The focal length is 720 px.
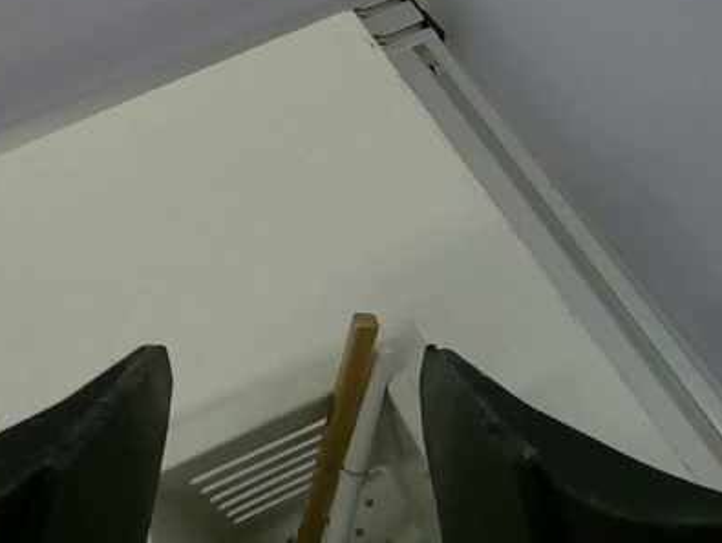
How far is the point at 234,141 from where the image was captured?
0.411 metres

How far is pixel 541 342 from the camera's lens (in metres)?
0.344

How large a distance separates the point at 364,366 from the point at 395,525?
11.7 centimetres

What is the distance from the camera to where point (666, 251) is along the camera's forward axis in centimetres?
37.3

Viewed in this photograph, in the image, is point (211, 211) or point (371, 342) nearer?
point (371, 342)

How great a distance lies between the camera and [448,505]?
0.404ft

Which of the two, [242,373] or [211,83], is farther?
[211,83]

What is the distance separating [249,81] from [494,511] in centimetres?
37.9

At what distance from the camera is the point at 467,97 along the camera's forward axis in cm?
44.3

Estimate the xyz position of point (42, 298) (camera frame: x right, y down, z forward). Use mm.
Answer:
(-168, 15, 366)

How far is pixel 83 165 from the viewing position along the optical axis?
40.8 centimetres

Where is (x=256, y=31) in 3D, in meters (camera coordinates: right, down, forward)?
(-0.069, -0.158, 0.468)

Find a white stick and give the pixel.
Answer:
(340, 514)

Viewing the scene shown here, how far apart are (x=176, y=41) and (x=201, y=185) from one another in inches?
4.75

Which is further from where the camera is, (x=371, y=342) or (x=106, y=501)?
(x=371, y=342)

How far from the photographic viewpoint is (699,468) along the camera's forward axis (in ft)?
1.081

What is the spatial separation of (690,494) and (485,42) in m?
0.410

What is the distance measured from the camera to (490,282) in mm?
360

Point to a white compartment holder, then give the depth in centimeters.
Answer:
(245, 467), 21.3 centimeters
